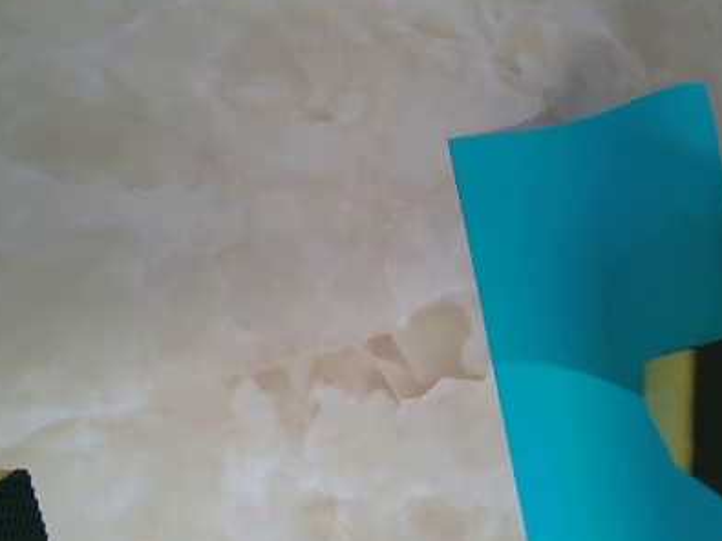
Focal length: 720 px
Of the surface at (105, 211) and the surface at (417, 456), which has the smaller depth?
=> surface at (105, 211)
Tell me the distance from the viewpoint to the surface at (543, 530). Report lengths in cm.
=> 23.7
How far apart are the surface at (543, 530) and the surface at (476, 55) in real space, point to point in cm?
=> 16.2
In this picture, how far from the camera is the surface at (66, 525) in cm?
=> 15.9
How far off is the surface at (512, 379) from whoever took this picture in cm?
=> 23.7
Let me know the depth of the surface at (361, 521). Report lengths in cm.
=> 20.0
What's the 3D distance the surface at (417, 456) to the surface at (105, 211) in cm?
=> 11.2
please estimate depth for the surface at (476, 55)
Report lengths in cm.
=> 24.6
